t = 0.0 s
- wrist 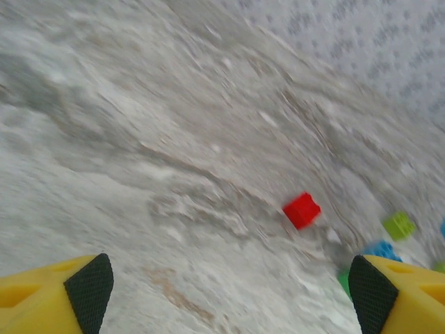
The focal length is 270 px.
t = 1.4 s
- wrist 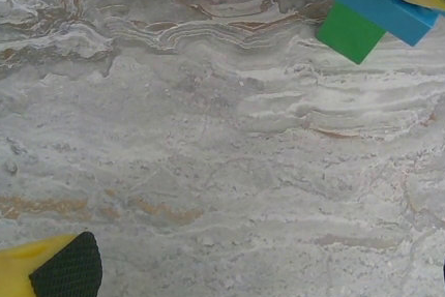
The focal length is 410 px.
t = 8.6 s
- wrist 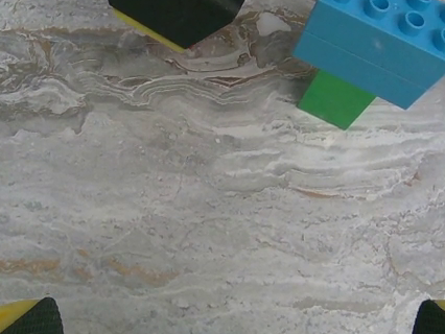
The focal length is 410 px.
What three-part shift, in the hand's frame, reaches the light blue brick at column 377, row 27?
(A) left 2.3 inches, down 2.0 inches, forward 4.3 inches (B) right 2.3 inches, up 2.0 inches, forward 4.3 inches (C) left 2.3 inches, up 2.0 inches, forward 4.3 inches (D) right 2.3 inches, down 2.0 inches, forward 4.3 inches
B
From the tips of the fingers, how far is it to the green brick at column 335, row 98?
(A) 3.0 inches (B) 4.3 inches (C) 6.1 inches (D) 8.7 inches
C
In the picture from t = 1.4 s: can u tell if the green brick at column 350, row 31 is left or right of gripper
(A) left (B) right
B
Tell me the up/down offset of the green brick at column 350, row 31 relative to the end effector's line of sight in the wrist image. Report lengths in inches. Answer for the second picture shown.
up 0.4 inches
